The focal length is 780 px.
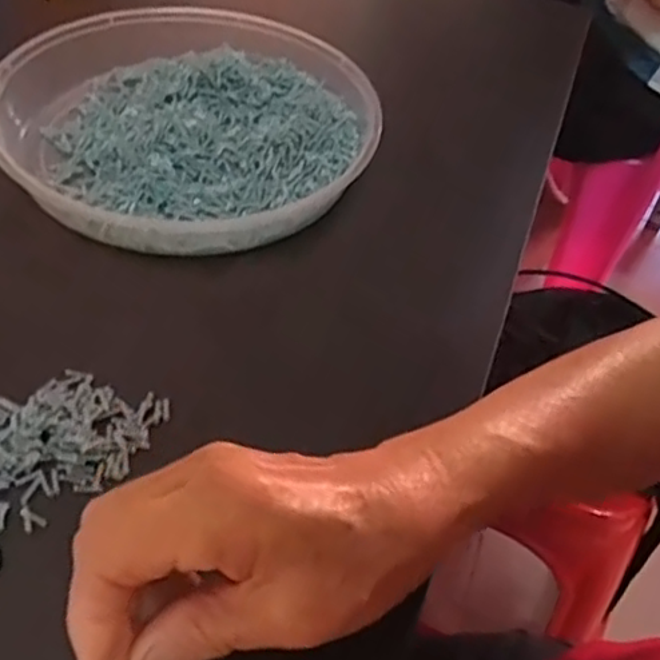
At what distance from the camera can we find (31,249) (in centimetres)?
44.8

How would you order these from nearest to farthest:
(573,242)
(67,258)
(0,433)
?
1. (0,433)
2. (67,258)
3. (573,242)

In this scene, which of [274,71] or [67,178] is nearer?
[67,178]

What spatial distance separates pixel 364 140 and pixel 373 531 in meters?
0.314

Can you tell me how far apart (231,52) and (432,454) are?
39.3 centimetres

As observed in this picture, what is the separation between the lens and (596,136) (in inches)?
43.08

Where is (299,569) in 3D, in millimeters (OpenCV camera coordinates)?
(-9, 70, 230)

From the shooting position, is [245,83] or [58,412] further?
[245,83]

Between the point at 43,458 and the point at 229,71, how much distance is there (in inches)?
12.61

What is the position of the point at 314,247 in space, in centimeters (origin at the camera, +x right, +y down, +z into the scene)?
(-0.9, -4.8, 45.6)

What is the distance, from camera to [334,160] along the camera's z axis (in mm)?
487

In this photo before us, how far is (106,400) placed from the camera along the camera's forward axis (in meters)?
0.368

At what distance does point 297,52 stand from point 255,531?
0.428m

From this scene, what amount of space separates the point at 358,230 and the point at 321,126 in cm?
8.5

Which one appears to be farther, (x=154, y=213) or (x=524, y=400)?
(x=154, y=213)

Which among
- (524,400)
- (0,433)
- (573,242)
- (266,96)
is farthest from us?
(573,242)

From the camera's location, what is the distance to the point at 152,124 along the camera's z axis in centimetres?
49.9

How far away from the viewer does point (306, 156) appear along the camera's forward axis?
1.598 ft

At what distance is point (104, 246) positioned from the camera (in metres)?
0.443

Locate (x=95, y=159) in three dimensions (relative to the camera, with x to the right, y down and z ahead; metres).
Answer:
(-0.144, -0.105, 0.487)

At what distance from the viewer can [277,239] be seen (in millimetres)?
448

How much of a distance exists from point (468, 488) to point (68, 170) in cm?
33.7

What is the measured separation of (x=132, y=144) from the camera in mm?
488
